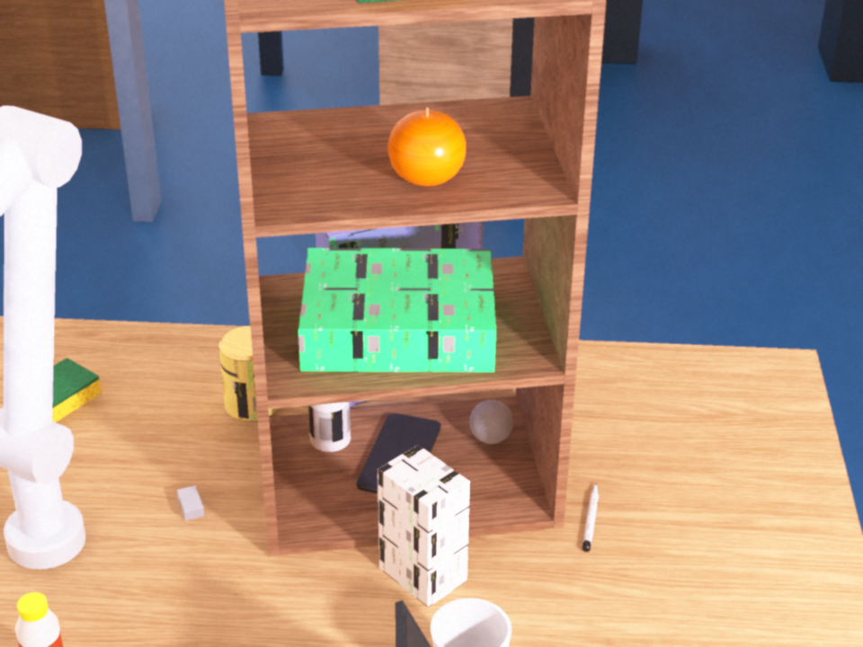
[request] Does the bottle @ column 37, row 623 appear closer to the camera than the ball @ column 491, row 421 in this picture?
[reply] yes
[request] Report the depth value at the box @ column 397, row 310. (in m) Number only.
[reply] 1.68
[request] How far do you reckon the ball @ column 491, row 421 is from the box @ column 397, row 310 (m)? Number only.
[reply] 0.28
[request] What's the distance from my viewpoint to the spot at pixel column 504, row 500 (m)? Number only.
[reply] 1.84
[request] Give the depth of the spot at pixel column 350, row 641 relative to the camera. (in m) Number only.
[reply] 1.67
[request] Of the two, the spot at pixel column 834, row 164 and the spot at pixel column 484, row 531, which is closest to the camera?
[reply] spot at pixel column 484, row 531
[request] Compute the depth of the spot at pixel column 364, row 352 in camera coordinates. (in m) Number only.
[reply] 1.67
